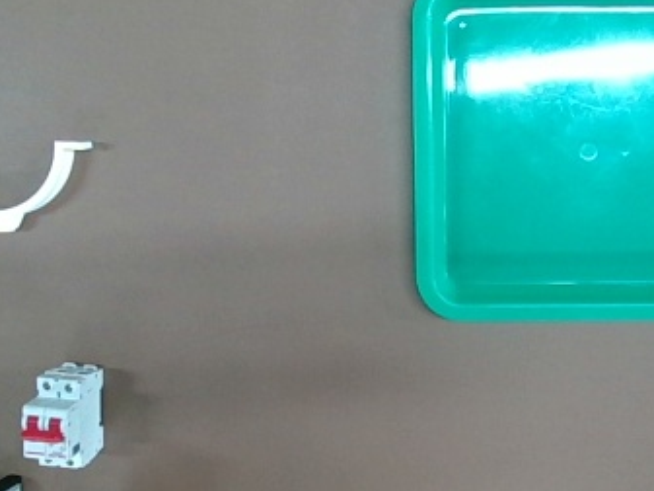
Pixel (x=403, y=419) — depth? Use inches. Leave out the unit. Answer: 25.1
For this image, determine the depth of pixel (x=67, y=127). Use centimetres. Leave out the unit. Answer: 64.6
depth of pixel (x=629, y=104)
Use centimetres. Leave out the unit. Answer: 57.5
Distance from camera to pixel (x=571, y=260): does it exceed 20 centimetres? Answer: Yes
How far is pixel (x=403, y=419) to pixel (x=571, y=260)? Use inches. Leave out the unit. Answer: 7.7
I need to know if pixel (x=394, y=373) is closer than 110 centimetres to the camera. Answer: Yes
